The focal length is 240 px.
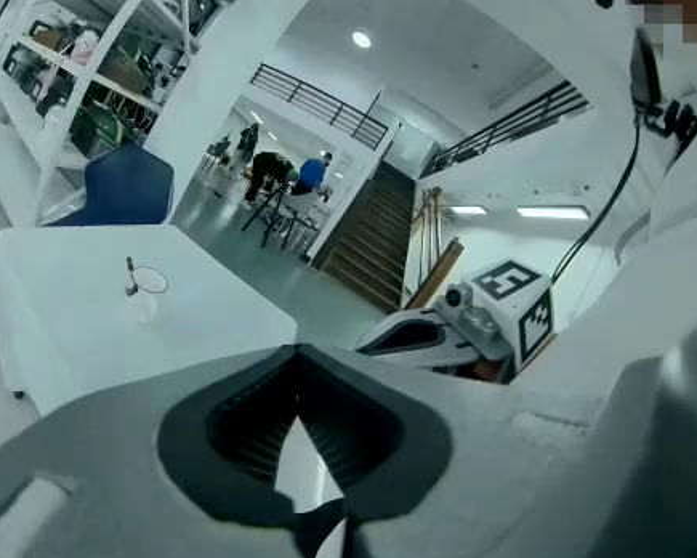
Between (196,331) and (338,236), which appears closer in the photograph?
(196,331)

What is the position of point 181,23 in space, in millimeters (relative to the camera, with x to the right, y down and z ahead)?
(-744, -1192, 568)

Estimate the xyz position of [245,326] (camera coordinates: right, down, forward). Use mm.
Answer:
(-281, 141, 647)

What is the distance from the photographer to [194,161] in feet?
3.414

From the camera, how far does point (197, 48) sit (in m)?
0.750

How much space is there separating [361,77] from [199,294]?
7.349 metres

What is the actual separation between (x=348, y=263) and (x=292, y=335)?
9.290ft

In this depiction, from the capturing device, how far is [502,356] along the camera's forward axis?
0.184 meters

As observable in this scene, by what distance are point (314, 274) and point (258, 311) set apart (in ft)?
7.880

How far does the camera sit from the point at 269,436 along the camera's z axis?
0.088 m

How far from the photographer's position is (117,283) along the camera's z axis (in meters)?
0.407

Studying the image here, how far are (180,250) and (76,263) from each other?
0.370 meters

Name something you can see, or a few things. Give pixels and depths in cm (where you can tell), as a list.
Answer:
- table [80,340]
- spoon [130,266]
- blue chair [125,185]: 74.6 cm

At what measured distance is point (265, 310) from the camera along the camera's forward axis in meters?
0.781

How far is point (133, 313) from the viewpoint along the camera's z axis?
37.5cm

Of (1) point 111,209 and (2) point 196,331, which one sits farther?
(1) point 111,209

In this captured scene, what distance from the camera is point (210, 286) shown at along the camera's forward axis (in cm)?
67.2

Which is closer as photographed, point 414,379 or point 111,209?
point 414,379
